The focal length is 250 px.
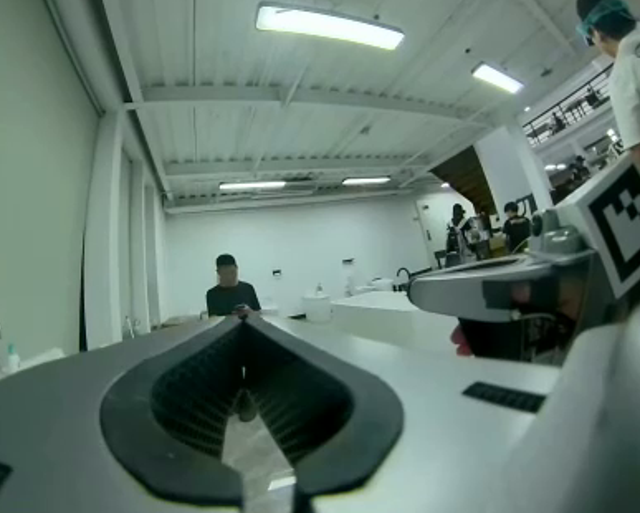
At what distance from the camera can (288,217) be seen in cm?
504.1

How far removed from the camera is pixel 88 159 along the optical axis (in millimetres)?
1185

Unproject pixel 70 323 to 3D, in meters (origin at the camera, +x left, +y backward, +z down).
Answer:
(1.437, -1.037, 0.515)

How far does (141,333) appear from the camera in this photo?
2.062 meters

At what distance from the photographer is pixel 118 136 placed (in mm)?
1406

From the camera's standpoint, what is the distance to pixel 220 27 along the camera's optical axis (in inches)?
48.60

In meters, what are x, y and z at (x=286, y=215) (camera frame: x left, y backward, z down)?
(0.656, -5.035, -0.819)

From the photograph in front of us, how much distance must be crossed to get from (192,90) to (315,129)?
6.009ft

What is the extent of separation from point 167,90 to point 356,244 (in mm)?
4672

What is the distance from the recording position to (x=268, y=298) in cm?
470.9

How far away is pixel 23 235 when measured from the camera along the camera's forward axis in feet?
1.946

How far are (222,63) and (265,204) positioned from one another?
3.219 meters

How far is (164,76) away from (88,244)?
1.597 metres

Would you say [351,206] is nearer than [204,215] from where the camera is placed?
No

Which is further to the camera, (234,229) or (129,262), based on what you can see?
(234,229)

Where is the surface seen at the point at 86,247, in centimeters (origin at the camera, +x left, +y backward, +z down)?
(156.4, -123.2, 2.3)

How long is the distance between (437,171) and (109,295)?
6.324m

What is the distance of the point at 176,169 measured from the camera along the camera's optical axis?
3033 mm

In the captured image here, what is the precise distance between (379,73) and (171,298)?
4.679 metres

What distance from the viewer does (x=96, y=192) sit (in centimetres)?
127.8

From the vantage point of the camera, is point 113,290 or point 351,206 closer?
point 113,290

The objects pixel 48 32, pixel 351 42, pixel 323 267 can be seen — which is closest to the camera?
pixel 48 32

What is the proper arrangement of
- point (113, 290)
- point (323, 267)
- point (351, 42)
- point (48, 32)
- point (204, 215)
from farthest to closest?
point (323, 267) > point (204, 215) > point (351, 42) > point (113, 290) > point (48, 32)
